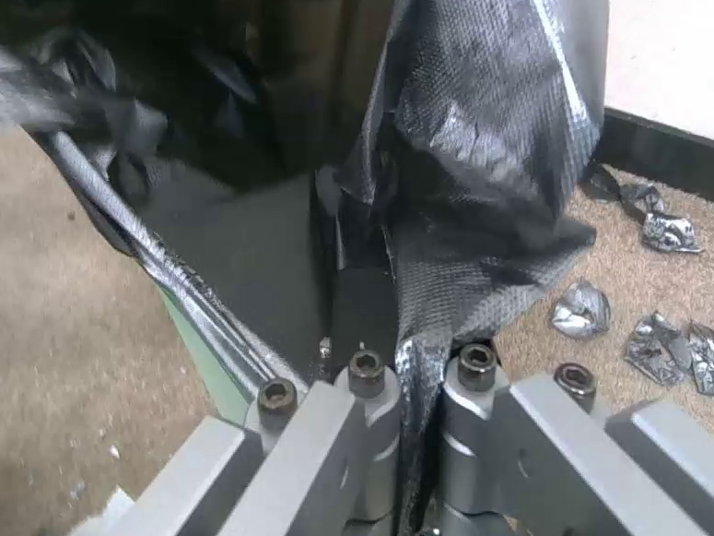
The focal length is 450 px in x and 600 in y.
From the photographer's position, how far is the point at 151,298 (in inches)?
19.24

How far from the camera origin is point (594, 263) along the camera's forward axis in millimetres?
484

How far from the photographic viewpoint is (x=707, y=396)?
1.327 feet

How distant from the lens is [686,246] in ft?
1.604
